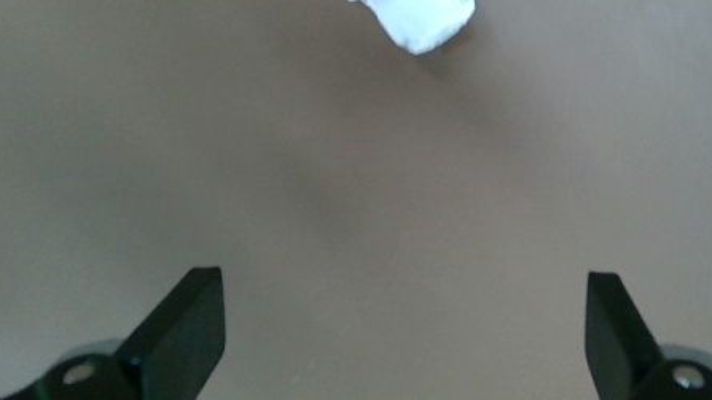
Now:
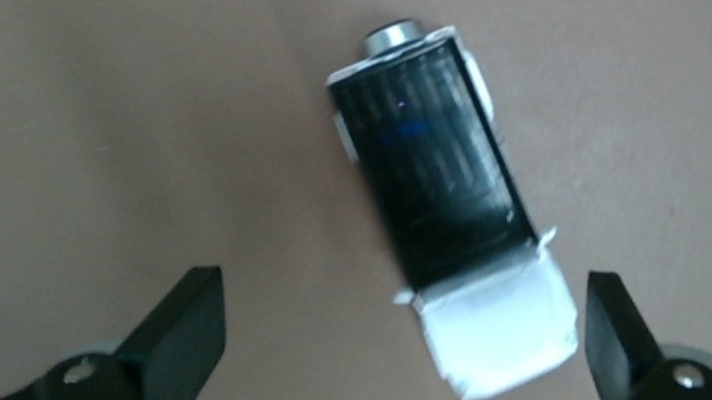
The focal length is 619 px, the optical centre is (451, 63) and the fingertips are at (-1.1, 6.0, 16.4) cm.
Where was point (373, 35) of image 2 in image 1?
out of view
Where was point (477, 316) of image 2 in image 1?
out of view
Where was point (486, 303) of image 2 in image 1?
out of view
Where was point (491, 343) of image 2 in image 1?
[416, 14]
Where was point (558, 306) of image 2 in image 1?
out of view
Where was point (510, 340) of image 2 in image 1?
[427, 10]
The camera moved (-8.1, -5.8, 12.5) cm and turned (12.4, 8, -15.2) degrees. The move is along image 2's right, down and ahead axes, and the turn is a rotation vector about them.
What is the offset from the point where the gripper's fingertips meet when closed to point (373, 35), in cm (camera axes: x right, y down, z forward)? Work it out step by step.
Match in image 1: out of view, so can't triangulate
Depth by eye ≈ 20.8 cm
Right of the camera = (x − centre x) × depth ÷ focal length = (373 − 451) × 20.8 ÷ 619 = -2.6 cm
Down from the camera = (y − centre y) × depth ÷ focal length = (35 − 63) × 20.8 ÷ 619 = -0.9 cm
From the fingertips = (right, down, depth) − fingertips = (-2.6, -0.9, 20.8) − (-1.1, 6.0, 16.4) = (-1.5, -6.9, 4.4) cm
Would the fingertips close on that exact spot? no
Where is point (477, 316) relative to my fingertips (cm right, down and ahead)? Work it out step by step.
Match in image 1: out of view, so can't triangulate
Depth by eye ≈ 20.2 cm
Right of the camera = (x − centre x) × depth ÷ focal length = (477 − 451) × 20.2 ÷ 619 = 0.8 cm
Down from the camera = (y − centre y) × depth ÷ focal length = (316 − 63) × 20.2 ÷ 619 = 8.3 cm
From the fingertips = (right, down, depth) − fingertips = (0.8, 8.3, 20.2) − (-1.1, 6.0, 16.4) = (1.9, 2.3, 3.8) cm
Would the fingertips close on that exact spot? no
